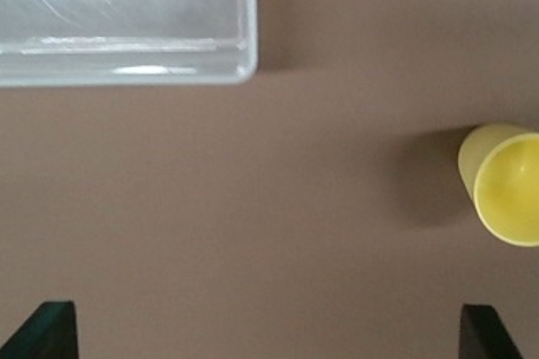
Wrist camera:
Which side of the yellow cup do I put my fingers on to slide it farther from the gripper, right or left, in the camera view?
=> left
After mirroring the image top-to-bottom, is the yellow cup on the right or left side?
=> right
